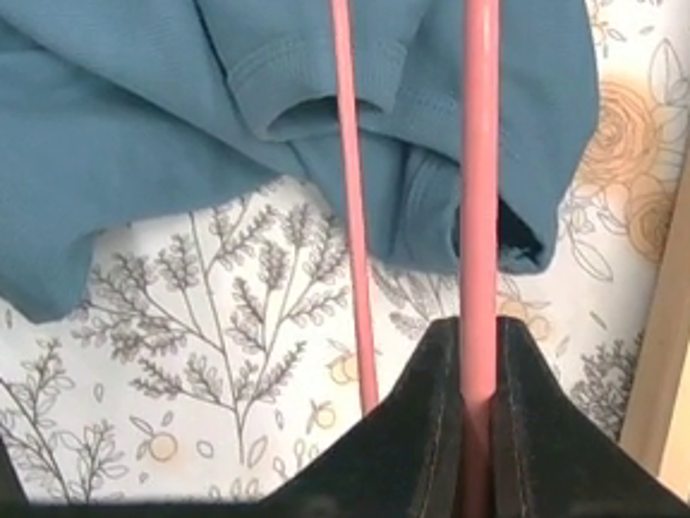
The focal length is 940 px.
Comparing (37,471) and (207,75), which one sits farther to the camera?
(37,471)

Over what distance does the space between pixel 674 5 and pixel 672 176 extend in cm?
6.7

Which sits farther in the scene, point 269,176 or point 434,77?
point 269,176

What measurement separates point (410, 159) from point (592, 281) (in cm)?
8.9

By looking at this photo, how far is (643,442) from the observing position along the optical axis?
324mm

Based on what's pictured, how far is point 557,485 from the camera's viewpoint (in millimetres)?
80

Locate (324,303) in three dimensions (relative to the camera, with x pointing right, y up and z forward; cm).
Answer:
(-0.6, -1.5, 33.7)

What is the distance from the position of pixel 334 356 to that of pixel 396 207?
2.33 inches

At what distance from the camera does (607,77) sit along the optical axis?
1.134ft

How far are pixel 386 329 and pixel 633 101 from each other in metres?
0.127

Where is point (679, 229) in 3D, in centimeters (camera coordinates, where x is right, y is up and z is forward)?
(12.2, 1.1, 33.2)

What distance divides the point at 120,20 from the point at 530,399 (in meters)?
0.212

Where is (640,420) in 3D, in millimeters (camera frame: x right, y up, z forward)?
(106, -58, 329)

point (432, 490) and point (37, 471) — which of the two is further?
point (37, 471)

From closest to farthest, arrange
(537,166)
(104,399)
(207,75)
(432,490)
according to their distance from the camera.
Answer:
(432,490)
(207,75)
(537,166)
(104,399)

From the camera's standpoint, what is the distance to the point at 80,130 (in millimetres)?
290

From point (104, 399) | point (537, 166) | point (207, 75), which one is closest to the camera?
point (207, 75)

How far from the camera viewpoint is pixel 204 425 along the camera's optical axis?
0.334 metres

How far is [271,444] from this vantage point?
0.336 meters

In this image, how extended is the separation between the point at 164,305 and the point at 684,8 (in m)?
0.223

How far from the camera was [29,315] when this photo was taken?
0.977ft

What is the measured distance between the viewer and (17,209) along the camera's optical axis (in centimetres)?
28.1

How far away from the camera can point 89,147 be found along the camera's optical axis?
28.9cm
